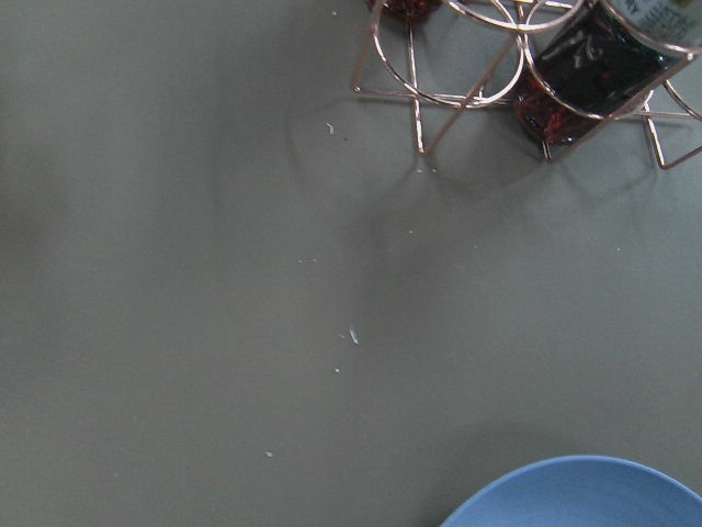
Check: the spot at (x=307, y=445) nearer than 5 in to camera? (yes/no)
no
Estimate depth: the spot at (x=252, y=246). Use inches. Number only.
11.2
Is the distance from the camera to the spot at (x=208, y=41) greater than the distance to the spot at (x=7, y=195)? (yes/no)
yes
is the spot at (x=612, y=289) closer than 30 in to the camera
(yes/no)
yes
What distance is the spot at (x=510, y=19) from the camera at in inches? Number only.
14.2
